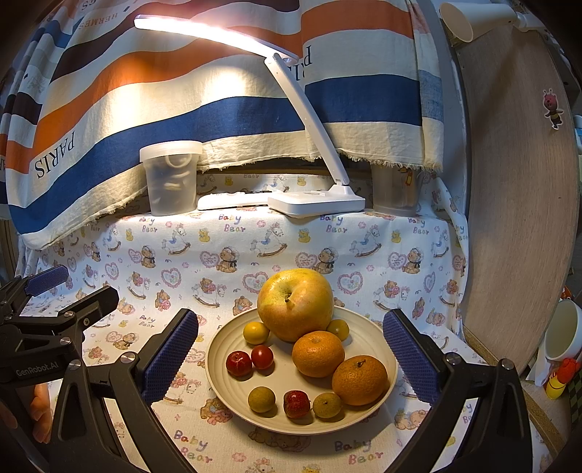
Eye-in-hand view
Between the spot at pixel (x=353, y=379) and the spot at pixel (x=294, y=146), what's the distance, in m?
About 0.355 m
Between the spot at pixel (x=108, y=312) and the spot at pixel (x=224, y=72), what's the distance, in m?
About 0.344 m
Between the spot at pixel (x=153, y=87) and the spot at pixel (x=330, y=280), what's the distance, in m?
About 0.434 m
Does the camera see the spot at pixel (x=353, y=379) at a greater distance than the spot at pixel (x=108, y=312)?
Yes
